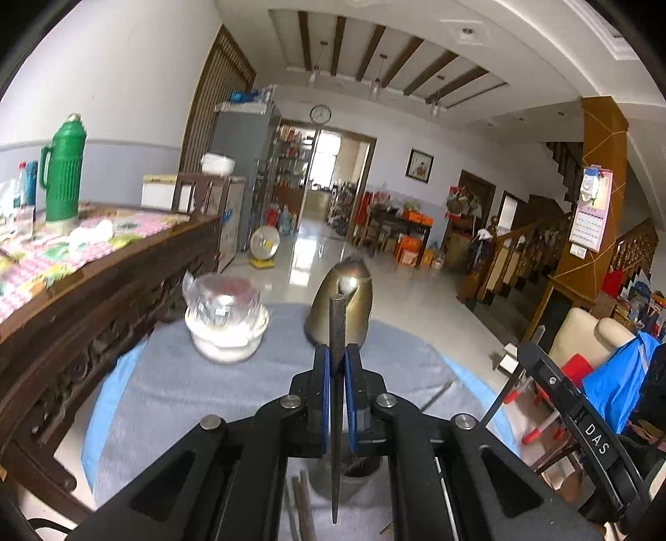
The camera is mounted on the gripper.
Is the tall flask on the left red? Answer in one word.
No
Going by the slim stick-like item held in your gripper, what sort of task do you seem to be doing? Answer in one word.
Holding
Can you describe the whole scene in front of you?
I'm looking into a spacious room with a glossy pale floor, a round table covered in grey cloth in front of me, and a carved dark wooden piece of furniture on the left with a green flask on it. Further back are a tall grey fridge, a doorway with shelves beyond it, a wall clock and a framed picture. A wooden staircase rises on the right, near a wood-clad pillar with a calendar hung on it.
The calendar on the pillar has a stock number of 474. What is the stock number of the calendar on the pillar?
The calendar's stock number is 474.
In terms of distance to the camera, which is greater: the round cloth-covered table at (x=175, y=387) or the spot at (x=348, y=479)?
the round cloth-covered table
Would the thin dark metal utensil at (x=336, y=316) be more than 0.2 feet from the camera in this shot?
yes
